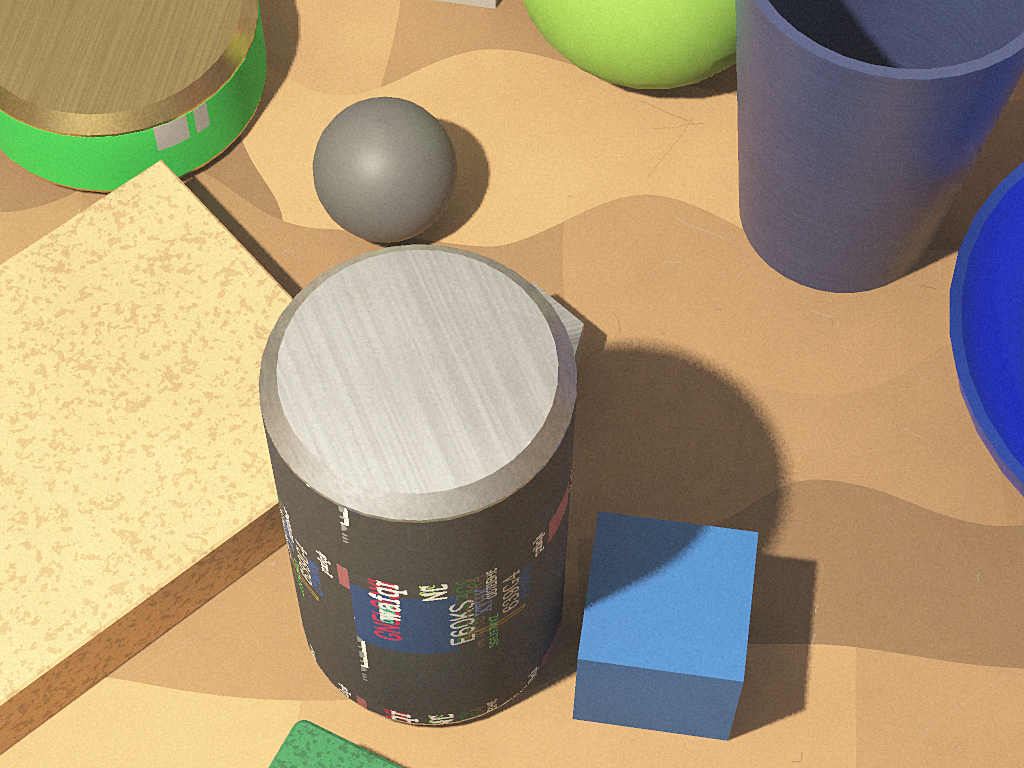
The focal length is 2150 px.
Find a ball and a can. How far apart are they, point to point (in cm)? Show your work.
Ball: at (385, 169), depth ~ 57.2 cm
Can: at (423, 476), depth ~ 43.0 cm
Gap in the image plane ~ 7.7 cm
Depth gap = 57.2 - 43.0 = 14.2 cm
Distance = sqrt(gap in the image plane**2 + depth gap**2) = sqrt(7.7**2 + 14.2**2) = 16.2 cm
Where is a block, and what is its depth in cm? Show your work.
Location: (665, 625)
Opposite edges: (652, 729), (680, 522)
Size in pixels = sqrt((680 - 652)**2 + (729 - 522)**2) = 209 px
True size ~ 5.3 cm
Distance from the camera = focal length * true size / size in pixels = 2150 * 5.3 / 209 = 54.5 cm
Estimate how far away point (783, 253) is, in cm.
58.9
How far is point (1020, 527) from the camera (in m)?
0.561
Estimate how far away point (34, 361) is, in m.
0.556
